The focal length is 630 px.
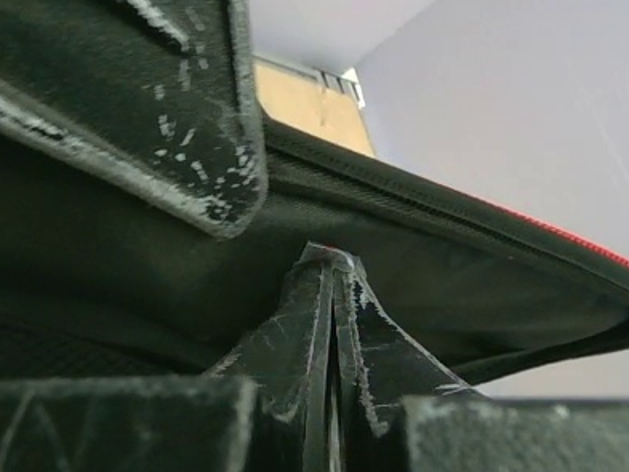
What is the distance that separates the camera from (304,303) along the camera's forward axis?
11.3cm

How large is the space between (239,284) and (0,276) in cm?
5.1

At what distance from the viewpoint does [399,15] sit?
0.741 metres

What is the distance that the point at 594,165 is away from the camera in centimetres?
60.8

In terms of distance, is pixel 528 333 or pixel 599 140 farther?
pixel 599 140

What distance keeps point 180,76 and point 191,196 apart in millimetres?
20

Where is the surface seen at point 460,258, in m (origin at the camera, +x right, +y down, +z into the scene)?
(0.037, 0.006, 0.158)

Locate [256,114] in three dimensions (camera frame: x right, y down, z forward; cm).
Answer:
(-1.0, -2.0, 10.5)

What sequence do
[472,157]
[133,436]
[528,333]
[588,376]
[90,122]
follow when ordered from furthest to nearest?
[472,157] > [588,376] > [528,333] > [90,122] > [133,436]

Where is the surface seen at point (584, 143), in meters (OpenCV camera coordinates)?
(0.271, -0.093, 0.616)

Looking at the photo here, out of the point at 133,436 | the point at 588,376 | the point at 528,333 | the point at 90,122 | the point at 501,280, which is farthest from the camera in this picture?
the point at 588,376

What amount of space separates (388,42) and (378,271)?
0.675 m

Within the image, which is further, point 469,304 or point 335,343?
point 469,304

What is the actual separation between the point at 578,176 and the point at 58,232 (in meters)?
0.587

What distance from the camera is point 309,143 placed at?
0.388 ft

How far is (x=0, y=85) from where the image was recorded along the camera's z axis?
0.078 metres

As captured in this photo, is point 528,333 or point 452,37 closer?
point 528,333

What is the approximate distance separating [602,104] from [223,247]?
57.3 cm

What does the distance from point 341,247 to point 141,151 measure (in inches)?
2.43

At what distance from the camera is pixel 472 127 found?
69.7 centimetres

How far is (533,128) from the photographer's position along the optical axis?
2.136ft

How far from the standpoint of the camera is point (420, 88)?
0.746 metres

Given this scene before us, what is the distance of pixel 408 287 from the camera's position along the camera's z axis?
6.57 inches
